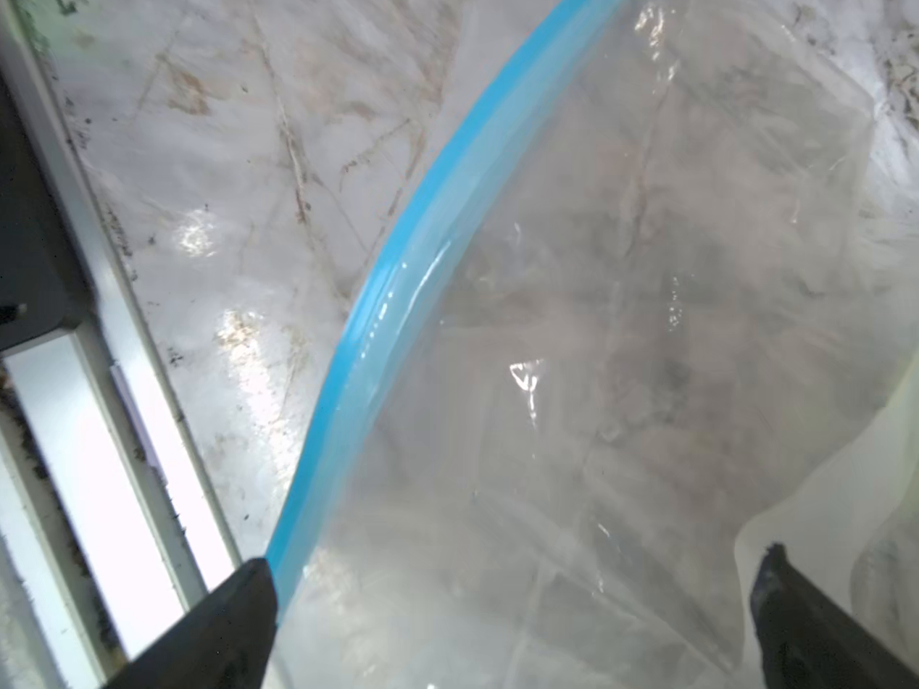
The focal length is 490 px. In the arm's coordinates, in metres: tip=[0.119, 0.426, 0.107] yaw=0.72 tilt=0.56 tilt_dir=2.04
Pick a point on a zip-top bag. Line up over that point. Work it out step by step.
Zip-top bag: pixel (583, 324)
Where the gripper would land: (483, 472)
Gap right in the image ≈ 0.037 m
Gap up in the image ≈ 0.051 m
Image right, in the arm's axes = (cos(yaw), sin(yaw)) = (cos(0.72), sin(0.72)) = (0.752, 0.659)
Image up, in the arm's axes = (-sin(yaw), cos(yaw)) = (-0.659, 0.752)
Move = gap right × image right + gap up × image up = 0.037 × (0.752, 0.659) + 0.051 × (-0.659, 0.752) = (-0.006, 0.063) m
New position = tip + move = (0.119, 0.426) + (-0.006, 0.063) = (0.113, 0.489) m
Length of the move = √((-0.006)² + 0.063²) = 0.063 m
Lined up before moving (within 0.02 m)? 0.063 ≥ 0.02, so no
